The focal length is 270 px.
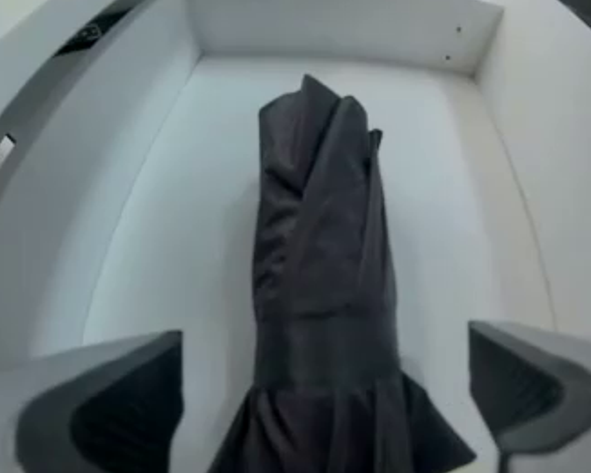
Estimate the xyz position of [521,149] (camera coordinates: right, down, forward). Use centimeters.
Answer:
(16.8, -6.1, 15.8)

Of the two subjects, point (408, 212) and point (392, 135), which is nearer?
point (408, 212)

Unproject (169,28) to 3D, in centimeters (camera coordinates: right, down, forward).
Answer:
(-11.1, -17.1, 18.1)

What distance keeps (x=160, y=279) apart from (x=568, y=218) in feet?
0.81

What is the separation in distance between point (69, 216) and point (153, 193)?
57mm

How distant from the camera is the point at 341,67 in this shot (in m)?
0.22

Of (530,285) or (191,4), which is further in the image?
(191,4)

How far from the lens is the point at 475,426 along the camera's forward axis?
0.410 ft

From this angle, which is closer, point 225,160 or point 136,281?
point 136,281

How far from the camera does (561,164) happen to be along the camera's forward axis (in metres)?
0.12

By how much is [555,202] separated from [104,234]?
0.29m

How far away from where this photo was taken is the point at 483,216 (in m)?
0.16

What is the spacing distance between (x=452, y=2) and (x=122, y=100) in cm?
27.6

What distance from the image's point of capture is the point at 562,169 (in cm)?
12.1

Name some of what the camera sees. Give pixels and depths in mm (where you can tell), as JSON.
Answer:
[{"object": "open white drawer", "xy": [336, 28], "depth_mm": 202}, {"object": "folded black umbrella", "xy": [318, 336]}]

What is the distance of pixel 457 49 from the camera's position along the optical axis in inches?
7.67

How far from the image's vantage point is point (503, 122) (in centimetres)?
17.6

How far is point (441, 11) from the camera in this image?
168 millimetres
